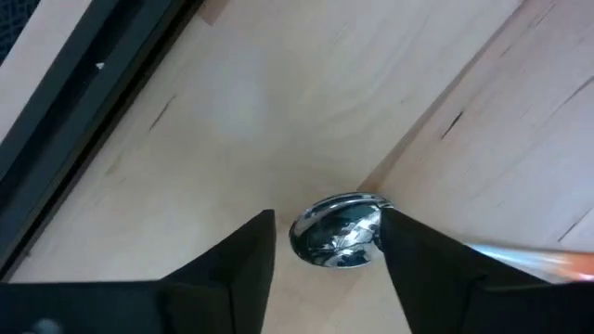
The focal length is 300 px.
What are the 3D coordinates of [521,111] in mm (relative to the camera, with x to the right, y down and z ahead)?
(91, -24, 122)

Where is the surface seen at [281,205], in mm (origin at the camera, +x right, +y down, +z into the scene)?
(-7, 15, 125)

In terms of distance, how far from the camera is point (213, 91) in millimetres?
113

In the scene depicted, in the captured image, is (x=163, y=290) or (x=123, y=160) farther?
(x=123, y=160)

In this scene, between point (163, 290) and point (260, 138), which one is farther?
point (260, 138)

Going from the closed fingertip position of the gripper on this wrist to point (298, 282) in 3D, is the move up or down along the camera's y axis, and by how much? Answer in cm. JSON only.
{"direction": "down", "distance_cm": 3.1}

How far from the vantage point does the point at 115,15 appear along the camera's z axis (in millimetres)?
95

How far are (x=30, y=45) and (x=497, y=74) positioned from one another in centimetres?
16.7

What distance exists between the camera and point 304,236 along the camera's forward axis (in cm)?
11.2

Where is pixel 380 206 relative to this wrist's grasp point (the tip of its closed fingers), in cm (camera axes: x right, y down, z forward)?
(2.0, -0.6, 0.2)

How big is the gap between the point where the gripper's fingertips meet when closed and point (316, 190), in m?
0.018

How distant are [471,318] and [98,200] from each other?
132mm

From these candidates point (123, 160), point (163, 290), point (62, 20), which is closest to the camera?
point (163, 290)

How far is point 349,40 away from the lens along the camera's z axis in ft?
0.368

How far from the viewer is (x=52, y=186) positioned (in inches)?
4.28

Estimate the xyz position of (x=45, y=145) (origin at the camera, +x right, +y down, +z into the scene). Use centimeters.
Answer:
(-8.8, -0.9, 10.3)

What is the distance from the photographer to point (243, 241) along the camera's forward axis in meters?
0.077

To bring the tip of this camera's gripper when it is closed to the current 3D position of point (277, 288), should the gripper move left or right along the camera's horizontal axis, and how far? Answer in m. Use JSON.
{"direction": "left", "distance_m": 0.020}

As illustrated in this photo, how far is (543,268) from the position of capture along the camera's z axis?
0.452 feet

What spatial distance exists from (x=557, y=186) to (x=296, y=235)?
0.381 feet

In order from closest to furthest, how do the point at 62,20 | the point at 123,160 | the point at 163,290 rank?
the point at 163,290, the point at 62,20, the point at 123,160

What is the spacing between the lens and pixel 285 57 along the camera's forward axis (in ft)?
0.368

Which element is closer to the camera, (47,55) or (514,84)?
(47,55)

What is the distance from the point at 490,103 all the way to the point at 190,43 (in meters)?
0.119

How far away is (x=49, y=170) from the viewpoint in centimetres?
10.5

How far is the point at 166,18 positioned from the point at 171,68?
0.056 ft

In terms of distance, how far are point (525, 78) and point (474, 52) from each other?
0.080 feet
